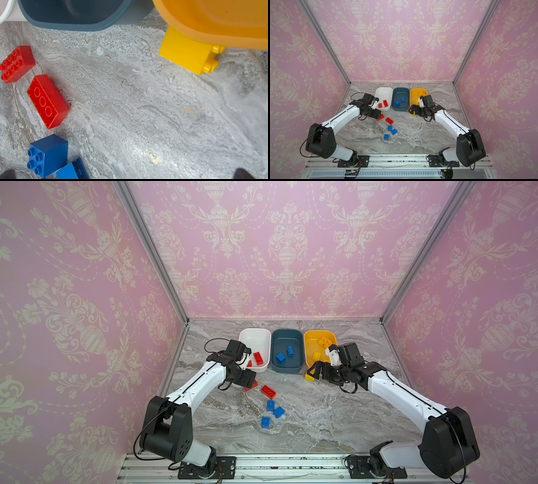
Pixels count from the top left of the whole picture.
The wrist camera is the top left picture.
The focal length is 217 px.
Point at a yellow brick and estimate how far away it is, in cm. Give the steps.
Location: (188, 55)
Endpoints: (162, 42), (217, 63)
Span in pixels = √((217 - 162)² + (63 - 42)²) = 59 px
True span ≈ 4.7 cm
Distance from the camera = focal length × true span / span in pixels = 217 × 4.7 / 59 = 17.3 cm
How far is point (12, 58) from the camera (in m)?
0.334
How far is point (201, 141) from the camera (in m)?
0.198
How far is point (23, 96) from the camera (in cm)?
35.7
